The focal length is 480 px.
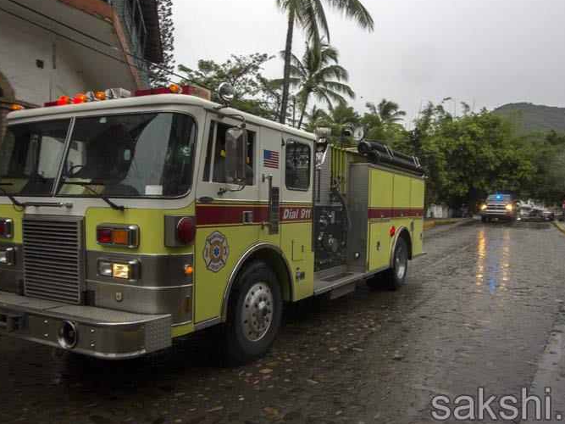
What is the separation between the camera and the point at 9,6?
24.7ft

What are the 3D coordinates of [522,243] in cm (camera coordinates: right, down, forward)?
(873, 115, 1715)

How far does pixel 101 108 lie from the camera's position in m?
4.31

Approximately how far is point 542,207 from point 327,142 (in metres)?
62.1

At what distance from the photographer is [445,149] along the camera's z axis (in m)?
32.7

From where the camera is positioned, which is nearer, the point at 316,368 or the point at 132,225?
the point at 132,225

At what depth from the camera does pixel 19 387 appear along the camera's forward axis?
14.0 ft

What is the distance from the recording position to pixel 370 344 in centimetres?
546

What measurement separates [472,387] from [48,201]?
4.06m

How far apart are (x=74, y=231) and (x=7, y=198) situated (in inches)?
41.4

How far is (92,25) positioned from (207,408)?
6860 millimetres

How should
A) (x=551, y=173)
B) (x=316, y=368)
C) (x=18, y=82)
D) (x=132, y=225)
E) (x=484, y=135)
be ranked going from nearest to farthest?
1. (x=132, y=225)
2. (x=316, y=368)
3. (x=18, y=82)
4. (x=484, y=135)
5. (x=551, y=173)

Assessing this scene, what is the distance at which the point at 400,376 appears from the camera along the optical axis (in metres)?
4.49

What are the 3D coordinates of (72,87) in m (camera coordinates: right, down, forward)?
(-3.88, -2.30, 9.31)

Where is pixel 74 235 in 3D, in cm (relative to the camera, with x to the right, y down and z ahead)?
(-170, 19, 406)

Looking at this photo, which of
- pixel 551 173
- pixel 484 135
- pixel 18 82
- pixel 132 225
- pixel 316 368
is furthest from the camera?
pixel 551 173

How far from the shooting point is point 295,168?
559 cm

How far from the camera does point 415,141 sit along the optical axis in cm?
2803

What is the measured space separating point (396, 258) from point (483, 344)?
3.23 m

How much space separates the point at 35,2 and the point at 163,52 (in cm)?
1112

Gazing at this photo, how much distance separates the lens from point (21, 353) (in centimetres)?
513

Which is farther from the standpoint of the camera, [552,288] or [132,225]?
[552,288]

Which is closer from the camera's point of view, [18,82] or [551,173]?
[18,82]
